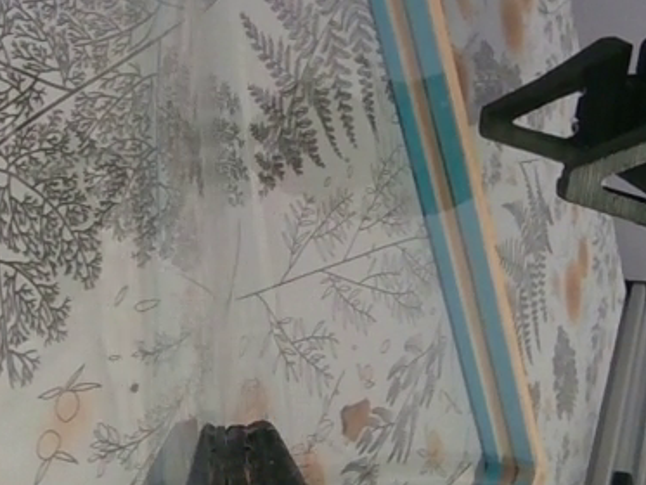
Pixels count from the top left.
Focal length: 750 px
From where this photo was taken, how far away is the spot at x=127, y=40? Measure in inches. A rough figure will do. 7 inches
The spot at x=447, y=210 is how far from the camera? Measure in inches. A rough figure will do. 13 inches
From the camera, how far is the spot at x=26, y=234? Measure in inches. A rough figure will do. 6 inches
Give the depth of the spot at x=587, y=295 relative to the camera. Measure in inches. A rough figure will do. 23 inches
